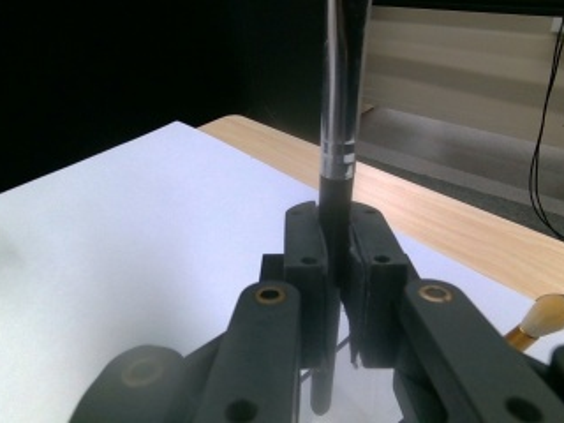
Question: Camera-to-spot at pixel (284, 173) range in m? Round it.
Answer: 0.44 m

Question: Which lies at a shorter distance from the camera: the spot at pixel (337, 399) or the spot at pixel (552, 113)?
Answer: the spot at pixel (337, 399)

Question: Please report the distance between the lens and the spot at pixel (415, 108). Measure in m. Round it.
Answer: 1.50 m

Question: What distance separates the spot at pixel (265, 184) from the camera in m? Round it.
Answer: 0.43 m

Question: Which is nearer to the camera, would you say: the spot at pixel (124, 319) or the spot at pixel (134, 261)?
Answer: the spot at pixel (124, 319)

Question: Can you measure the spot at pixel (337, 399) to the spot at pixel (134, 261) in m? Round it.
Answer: 0.22 m

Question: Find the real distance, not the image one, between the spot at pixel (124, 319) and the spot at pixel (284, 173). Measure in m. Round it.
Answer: 0.23 m

